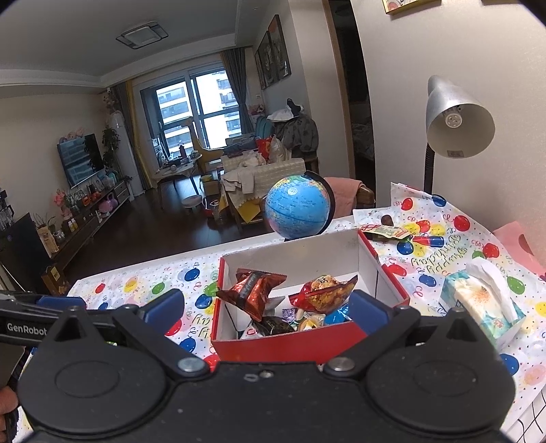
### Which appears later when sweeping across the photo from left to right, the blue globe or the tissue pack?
the tissue pack

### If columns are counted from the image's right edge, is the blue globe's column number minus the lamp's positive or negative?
positive

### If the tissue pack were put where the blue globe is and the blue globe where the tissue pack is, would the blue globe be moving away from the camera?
no

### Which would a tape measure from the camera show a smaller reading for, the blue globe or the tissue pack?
the tissue pack

